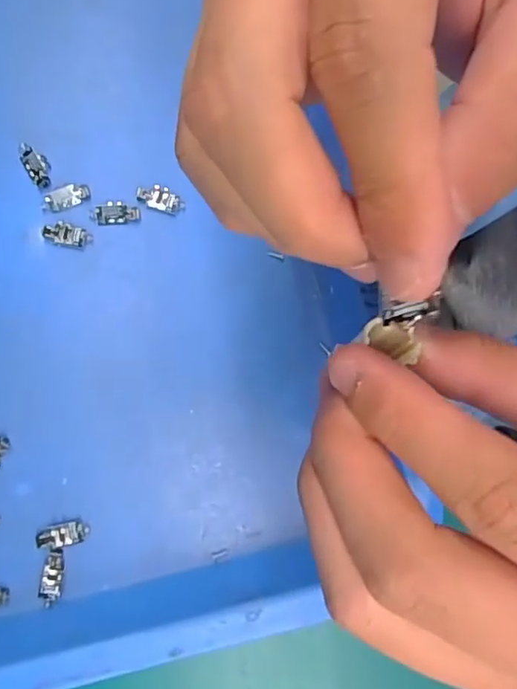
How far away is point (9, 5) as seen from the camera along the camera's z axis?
1.054 ft

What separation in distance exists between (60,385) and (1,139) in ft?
0.472

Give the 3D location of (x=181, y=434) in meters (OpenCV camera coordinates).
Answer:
(-0.042, 0.047, 0.312)

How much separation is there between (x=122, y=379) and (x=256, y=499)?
9.6 cm

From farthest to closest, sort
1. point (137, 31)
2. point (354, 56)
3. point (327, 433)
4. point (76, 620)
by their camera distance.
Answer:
point (137, 31) → point (76, 620) → point (327, 433) → point (354, 56)

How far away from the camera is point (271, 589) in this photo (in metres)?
0.288

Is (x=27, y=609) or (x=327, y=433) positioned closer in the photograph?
(x=327, y=433)

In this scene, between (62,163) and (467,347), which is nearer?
(467,347)

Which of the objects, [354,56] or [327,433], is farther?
[327,433]

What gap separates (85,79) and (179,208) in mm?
99

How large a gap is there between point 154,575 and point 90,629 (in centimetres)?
3.9

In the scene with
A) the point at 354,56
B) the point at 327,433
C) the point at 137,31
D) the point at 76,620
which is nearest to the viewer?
the point at 354,56

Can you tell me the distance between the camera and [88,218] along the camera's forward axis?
0.308 metres

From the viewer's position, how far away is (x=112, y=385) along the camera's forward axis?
0.307 m

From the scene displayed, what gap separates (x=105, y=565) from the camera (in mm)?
302

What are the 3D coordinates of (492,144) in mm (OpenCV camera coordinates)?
(46, -40, 114)

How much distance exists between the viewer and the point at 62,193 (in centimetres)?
30.6

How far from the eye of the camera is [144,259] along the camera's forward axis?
1.026ft

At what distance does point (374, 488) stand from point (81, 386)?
8.36 inches

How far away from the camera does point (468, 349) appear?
15.3cm

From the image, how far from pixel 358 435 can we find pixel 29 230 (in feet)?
0.784

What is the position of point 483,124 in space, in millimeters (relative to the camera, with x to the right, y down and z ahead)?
(44, -44, 113)

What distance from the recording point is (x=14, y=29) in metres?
0.320
